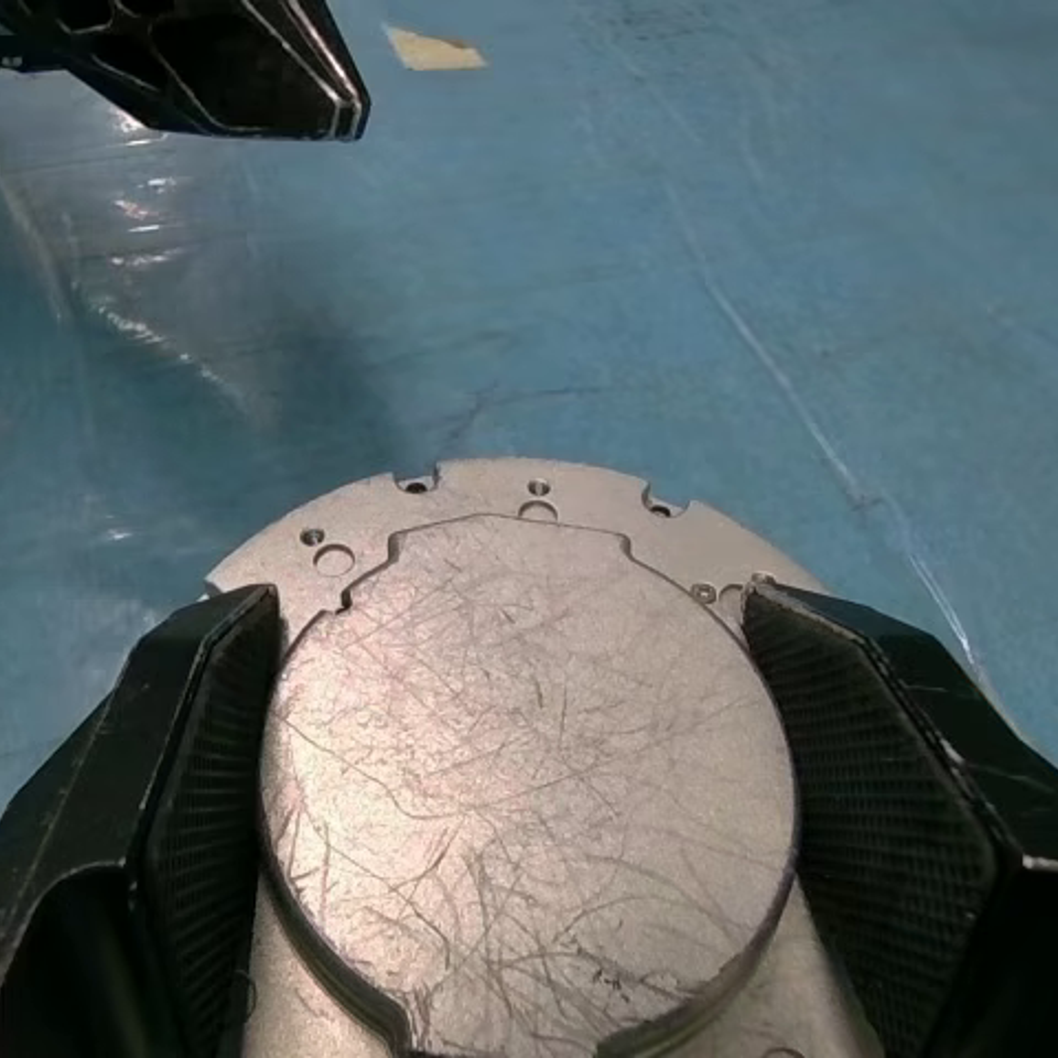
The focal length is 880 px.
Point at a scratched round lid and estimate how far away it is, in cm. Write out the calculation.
Pixel: (527, 783)
Edge pixels: (263, 759), (787, 759)
Size in the image = 787 − 263 = 524 px
Physical size ≈ 4.9 cm
Distance = focal length × physical size ÷ size in the image = 880 × 4.9 ÷ 524 = 8.2 cm
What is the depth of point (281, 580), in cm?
10.1
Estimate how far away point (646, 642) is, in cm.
9.0
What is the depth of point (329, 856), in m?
0.076
